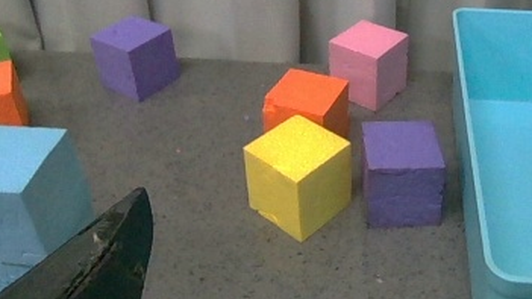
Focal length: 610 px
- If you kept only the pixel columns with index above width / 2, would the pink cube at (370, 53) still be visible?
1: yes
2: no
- 1
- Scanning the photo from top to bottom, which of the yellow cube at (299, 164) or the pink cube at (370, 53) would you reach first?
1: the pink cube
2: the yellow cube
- 1
